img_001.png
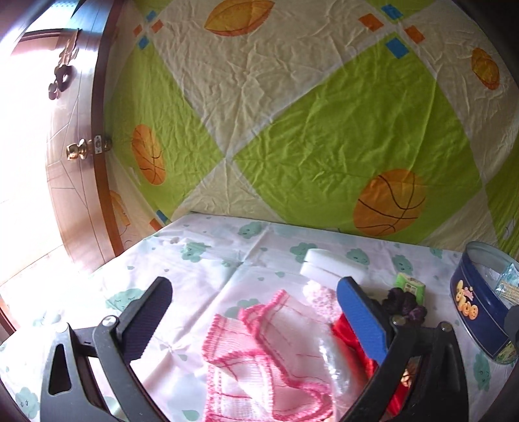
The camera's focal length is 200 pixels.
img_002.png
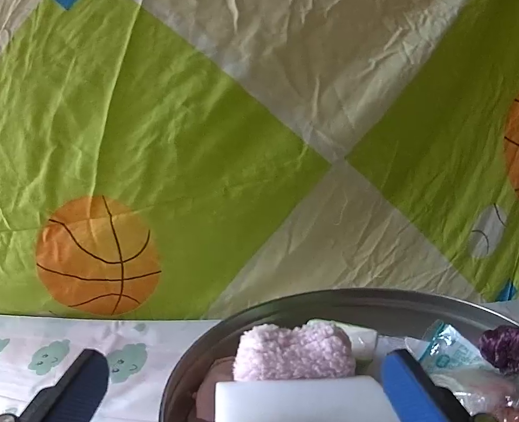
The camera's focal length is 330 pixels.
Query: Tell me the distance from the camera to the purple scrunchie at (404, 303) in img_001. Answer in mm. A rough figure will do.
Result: 149
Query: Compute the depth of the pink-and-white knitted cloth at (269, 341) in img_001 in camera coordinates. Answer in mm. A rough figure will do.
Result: 118
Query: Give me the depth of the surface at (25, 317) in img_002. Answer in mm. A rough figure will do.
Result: 339
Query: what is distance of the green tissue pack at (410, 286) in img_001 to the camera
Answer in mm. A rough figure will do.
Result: 188
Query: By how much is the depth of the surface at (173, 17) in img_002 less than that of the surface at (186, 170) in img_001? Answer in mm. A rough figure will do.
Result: 152
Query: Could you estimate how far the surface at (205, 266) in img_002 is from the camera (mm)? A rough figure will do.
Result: 337
